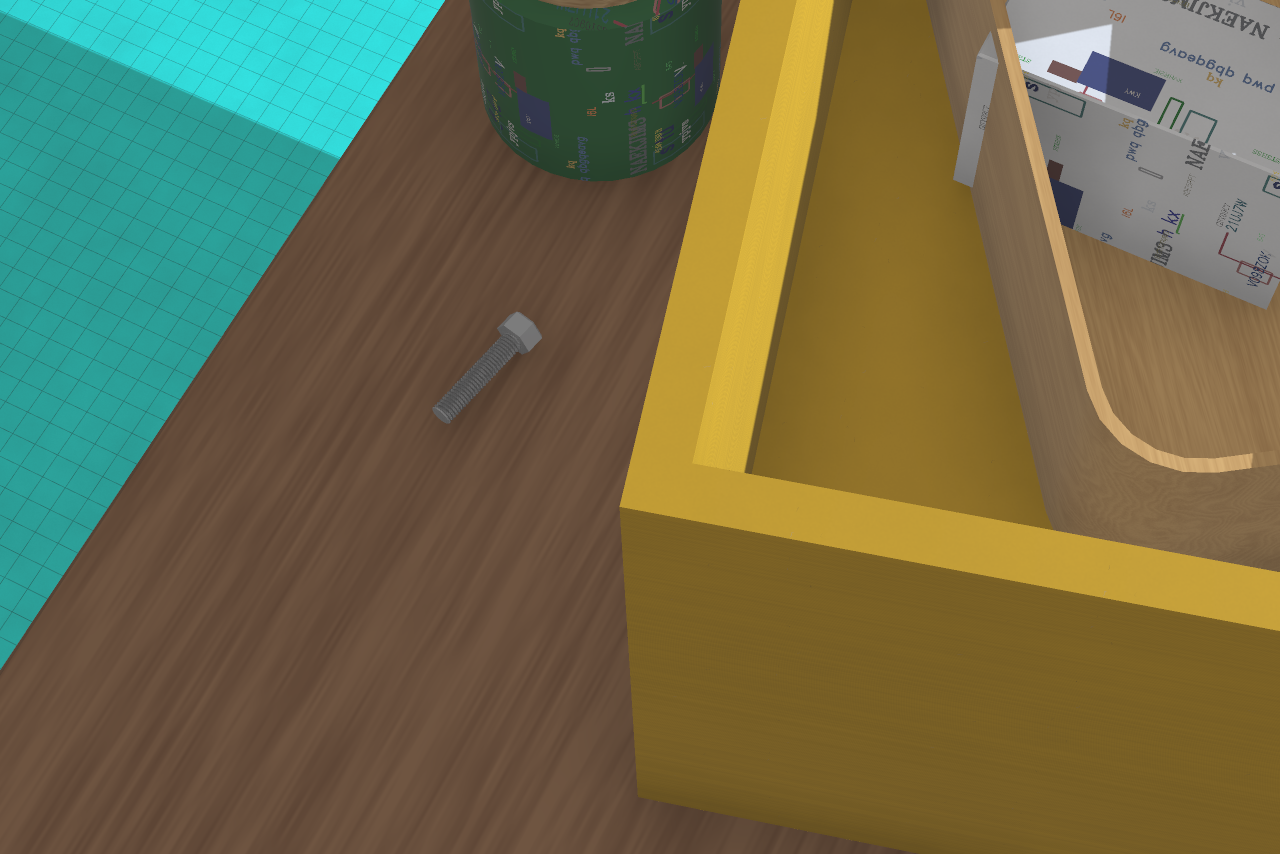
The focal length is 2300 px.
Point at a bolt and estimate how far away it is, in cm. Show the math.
Pixel: (489, 364)
Endpoints: (436, 415), (530, 321)
Size in pixels = √((530 - 436)² + (415 - 321)²) = 133 px
Physical size ≈ 4.5 cm
Distance = focal length × physical size / size in pixels = 2300 × 4.5 / 133 = 77.8 cm
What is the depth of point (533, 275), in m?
0.80
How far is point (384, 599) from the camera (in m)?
0.75
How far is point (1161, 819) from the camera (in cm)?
63.1
